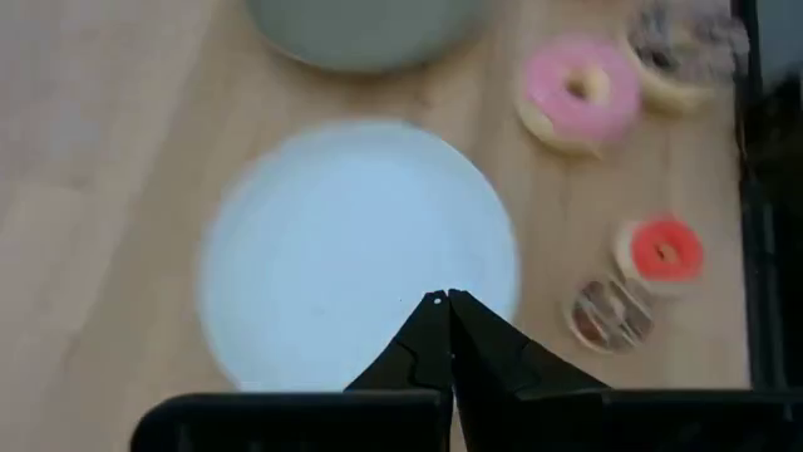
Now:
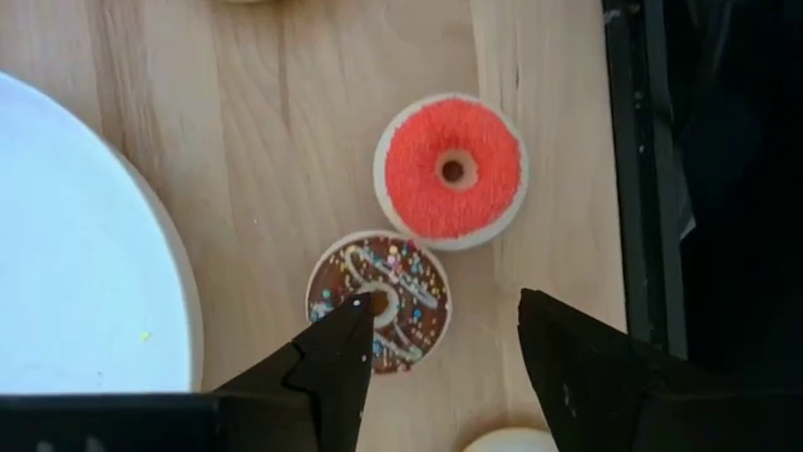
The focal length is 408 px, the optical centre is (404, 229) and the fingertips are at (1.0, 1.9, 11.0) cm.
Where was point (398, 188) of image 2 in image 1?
[636, 254]
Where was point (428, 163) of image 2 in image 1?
[653, 247]
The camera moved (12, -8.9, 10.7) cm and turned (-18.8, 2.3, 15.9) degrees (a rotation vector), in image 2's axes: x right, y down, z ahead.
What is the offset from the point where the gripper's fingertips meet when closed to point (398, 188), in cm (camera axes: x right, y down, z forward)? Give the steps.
Same point in image 1: (636, 254)
Lens distortion: small
Without the rotation = (636, 254) rotated by (18.8, -2.3, -15.9) degrees = (607, 54)
Disparity in x = 607 - 398 = 209 px
Pixels from centre = 607 - 404 = 203 px
Depth = (focal length · move right - pixels from centre · move ahead) / disparity = (408 · 12 - 203 · 10.7) / 209 = (4896 - 2172.1) / 209 = 2723.9 / 209 = 13.0 cm
Right of the camera = (x - centre x) · depth / focal length = (398 - 404) · 13.0 / 408 = -0.2 cm
Down from the camera = (y - centre y) · depth / focal length = (188 - 229) · 13.0 / 408 = -1.3 cm
Offset = (right, down, depth) - fingertips = (-0.2, -1.3, 13.0) - (1.0, 1.9, 11.0) = (-1.2, -3.2, 2.0) cm
Would closing now pinch that exact spot? no
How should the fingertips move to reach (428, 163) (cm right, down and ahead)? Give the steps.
Same point in image 1: (653, 247)
Lens distortion: small
Without the rotation = (653, 247) rotated by (18.8, -2.3, -15.9) degrees = (623, 41)
Disparity in x = 623 - 428 = 195 px
Pixels from centre = 623 - 404 = 219 px
Depth = (focal length · move right - pixels from centre · move ahead) / disparity = (408 · 12 - 219 · 10.7) / 195 = (4896 - 2343.3) / 195 = 2552.7 / 195 = 13.1 cm
Right of the camera = (x - centre x) · depth / focal length = (428 - 404) · 13.1 / 408 = 0.8 cm
Down from the camera = (y - centre y) · depth / focal length = (163 - 229) · 13.1 / 408 = -2.1 cm
Offset = (right, down, depth) - fingertips = (0.8, -2.1, 13.1) - (1.0, 1.9, 11.0) = (-0.2, -4.0, 2.1) cm
Would closing now pinch that exact spot? no
